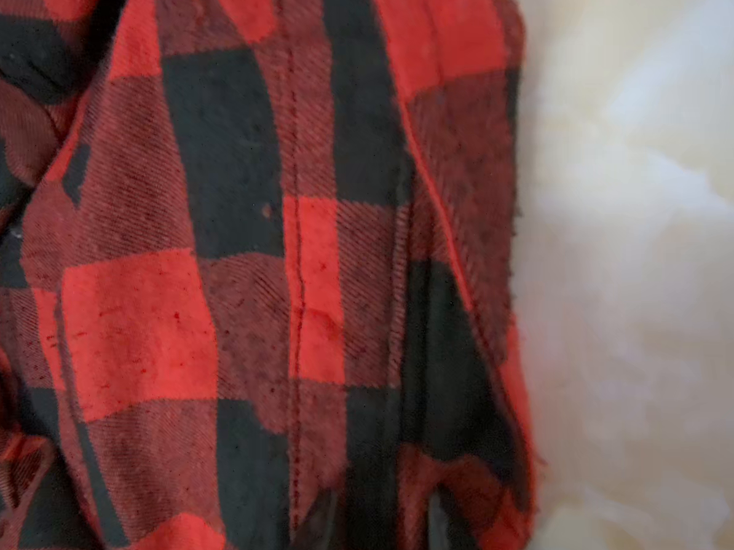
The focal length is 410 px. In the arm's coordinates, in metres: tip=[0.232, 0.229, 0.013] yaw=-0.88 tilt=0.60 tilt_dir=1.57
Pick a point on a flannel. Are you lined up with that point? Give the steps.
Flannel: at (153, 136)
Going straight down, the gripper lands at: (377, 512)
Error right in the image ≈ -0.058 m
Error up in the image ≈ 0.083 m
Image right, in the arm's axes = (cos(yaw), sin(yaw)) = (cos(-0.88), sin(-0.88)) = (0.637, -0.771)
Image up, in the arm's axes = (-sin(yaw), cos(yaw)) = (0.771, 0.637)
Move = error right × image right + error up × image up = -0.058 × (0.637, -0.771) + 0.083 × (0.771, 0.637) = (0.027, 0.098) m
Goal = tip + move = (0.232, 0.229) + (0.027, 0.098) = (0.259, 0.327) m
Length of the move = √(0.027² + 0.098²) = 0.102 m
Lined up (within 0.02 m)? 0.102 ≥ 0.02, so no
